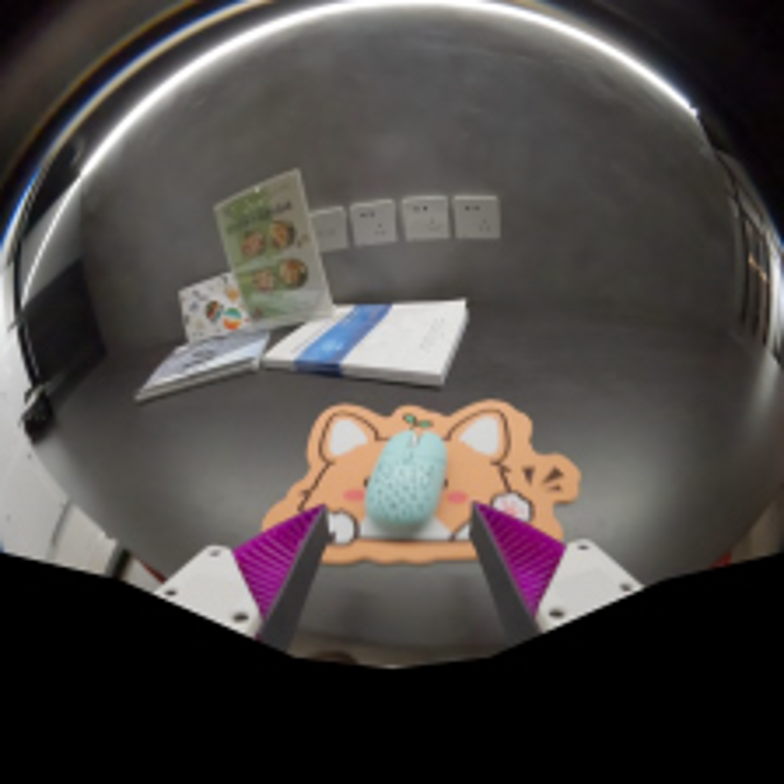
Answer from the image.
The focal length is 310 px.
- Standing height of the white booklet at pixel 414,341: 1.3 inches
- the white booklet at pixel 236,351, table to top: 0.9 inches
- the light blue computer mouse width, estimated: 2.2 inches
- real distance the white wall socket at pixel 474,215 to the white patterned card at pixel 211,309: 25.1 inches
